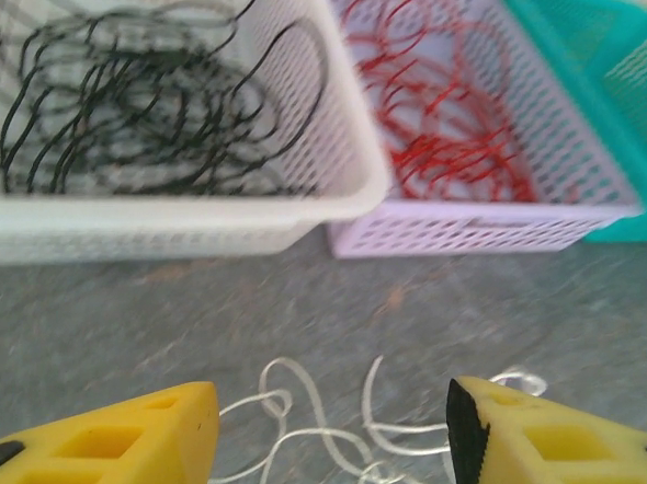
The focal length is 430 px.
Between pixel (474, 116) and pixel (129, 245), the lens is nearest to pixel (129, 245).
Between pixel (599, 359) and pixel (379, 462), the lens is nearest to pixel (379, 462).
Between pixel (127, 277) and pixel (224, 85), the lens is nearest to pixel (127, 277).
